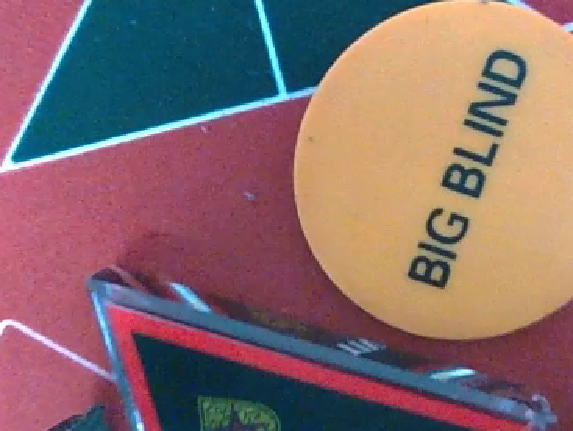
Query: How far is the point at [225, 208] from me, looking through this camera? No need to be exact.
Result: 4 in
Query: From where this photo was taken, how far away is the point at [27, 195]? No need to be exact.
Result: 4 in
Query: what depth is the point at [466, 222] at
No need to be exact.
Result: 3 in
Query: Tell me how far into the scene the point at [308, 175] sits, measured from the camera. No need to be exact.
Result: 3 in
